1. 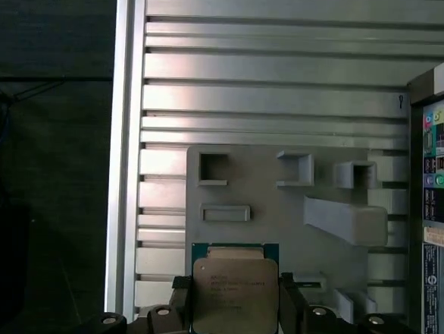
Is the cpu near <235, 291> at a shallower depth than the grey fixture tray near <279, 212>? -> Yep
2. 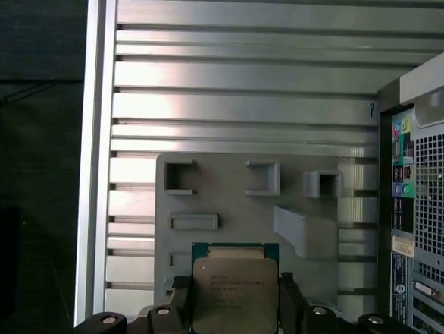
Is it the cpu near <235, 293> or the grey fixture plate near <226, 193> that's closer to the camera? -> The cpu
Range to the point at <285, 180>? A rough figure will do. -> 14 inches
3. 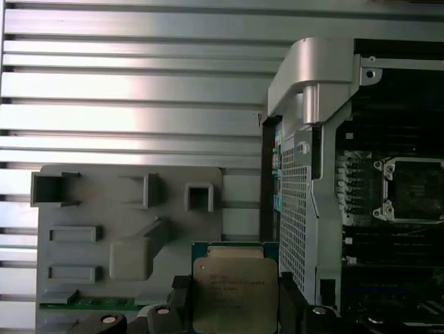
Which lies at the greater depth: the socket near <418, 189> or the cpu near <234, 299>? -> The socket
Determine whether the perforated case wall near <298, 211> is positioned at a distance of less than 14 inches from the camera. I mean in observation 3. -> Yep
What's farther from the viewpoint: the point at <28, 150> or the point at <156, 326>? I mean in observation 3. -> The point at <28, 150>
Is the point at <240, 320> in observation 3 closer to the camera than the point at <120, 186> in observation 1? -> Yep
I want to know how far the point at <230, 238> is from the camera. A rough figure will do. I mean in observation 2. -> 14 inches
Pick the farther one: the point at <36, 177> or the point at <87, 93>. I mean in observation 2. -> The point at <36, 177>
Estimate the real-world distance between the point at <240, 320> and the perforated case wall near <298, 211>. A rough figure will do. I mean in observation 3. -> 5 inches
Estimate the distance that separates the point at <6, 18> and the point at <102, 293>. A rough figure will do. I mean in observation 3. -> 14 inches
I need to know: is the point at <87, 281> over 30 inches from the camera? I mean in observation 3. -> Nope
